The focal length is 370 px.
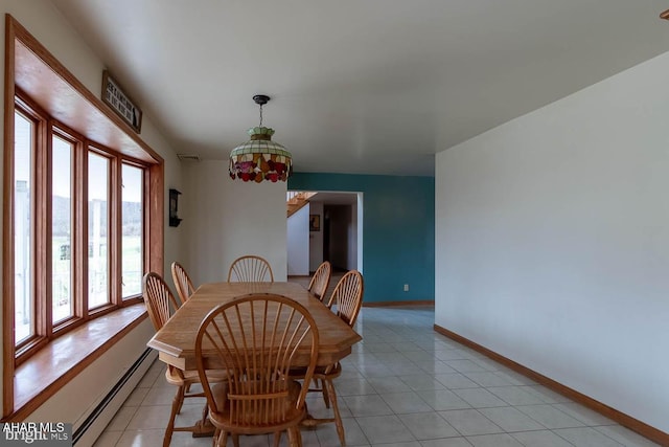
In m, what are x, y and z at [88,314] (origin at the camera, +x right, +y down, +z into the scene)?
(-1.86, 0.69, 2.82)

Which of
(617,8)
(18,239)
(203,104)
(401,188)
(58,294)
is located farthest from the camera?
(401,188)

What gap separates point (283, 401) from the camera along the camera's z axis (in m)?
1.74

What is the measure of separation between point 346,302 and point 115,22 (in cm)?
202

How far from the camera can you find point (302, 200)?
927 centimetres

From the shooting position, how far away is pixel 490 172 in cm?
367

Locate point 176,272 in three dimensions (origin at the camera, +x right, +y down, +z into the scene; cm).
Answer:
(-126, 39, 296)

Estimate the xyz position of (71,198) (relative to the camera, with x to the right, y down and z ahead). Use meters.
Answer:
(-1.87, -0.18, 2.65)

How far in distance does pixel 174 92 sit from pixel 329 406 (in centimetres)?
248

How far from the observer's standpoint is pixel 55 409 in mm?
1698

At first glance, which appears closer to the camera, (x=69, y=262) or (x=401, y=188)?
(x=69, y=262)

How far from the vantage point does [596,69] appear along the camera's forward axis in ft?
7.63

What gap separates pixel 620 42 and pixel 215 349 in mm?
2545

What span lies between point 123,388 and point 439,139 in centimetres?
356

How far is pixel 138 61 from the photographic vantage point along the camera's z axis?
2184 mm

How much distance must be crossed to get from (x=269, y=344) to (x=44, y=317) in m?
1.55

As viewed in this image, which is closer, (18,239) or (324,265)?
(18,239)

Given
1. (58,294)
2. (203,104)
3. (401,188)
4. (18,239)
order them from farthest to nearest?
(401,188)
(203,104)
(58,294)
(18,239)

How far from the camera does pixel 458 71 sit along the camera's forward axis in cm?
231

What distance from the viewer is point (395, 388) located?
9.48ft

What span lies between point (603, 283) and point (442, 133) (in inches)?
75.8

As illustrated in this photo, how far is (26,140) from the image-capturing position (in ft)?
6.98

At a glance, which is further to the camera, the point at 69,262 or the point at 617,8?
the point at 69,262
